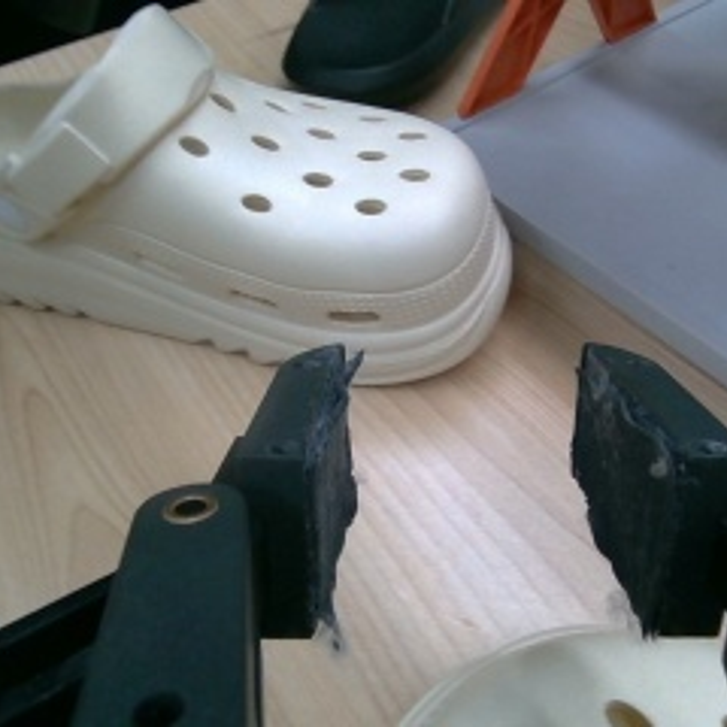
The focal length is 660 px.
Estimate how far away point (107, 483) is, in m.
0.222
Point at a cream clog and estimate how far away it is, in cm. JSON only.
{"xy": [174, 201], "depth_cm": 20.8}
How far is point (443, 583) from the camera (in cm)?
19.6
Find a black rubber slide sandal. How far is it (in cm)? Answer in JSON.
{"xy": [371, 53], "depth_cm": 33.4}
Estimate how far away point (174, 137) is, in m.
0.205
